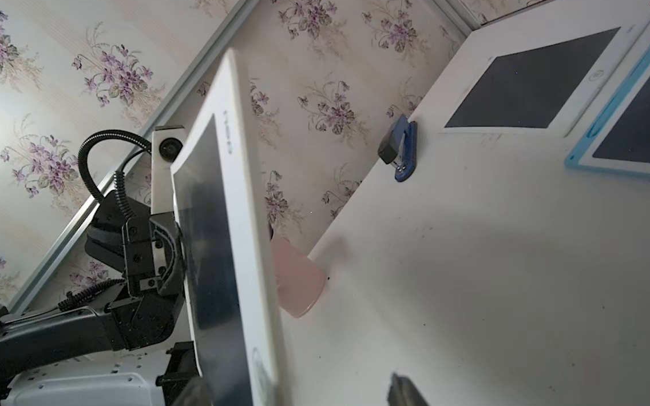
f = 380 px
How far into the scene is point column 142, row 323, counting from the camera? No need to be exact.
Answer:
~0.42 meters
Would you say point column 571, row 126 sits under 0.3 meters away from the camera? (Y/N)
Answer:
N
